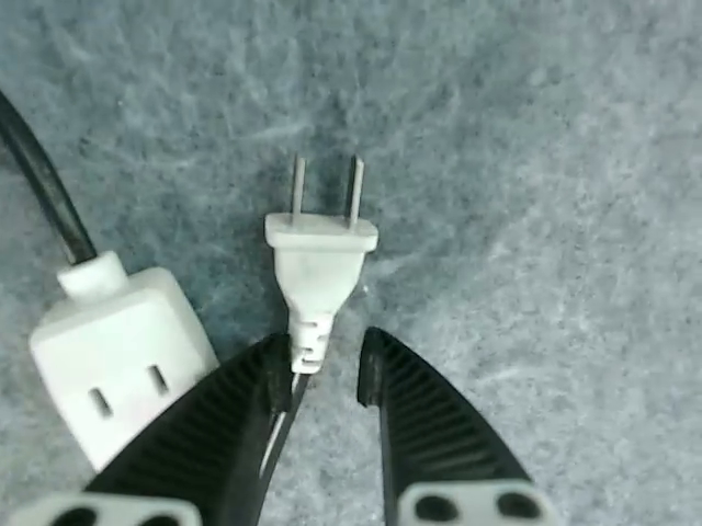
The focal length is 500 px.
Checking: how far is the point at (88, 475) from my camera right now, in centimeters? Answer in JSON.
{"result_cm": 14.4}
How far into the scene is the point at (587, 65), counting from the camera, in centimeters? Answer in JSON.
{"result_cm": 14.4}
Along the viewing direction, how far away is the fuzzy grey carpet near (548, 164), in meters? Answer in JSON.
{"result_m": 0.150}
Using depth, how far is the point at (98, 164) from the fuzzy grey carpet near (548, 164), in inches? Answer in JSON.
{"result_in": 4.9}
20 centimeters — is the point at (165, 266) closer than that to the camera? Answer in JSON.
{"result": true}
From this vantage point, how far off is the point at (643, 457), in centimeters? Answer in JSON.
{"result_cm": 19.3}
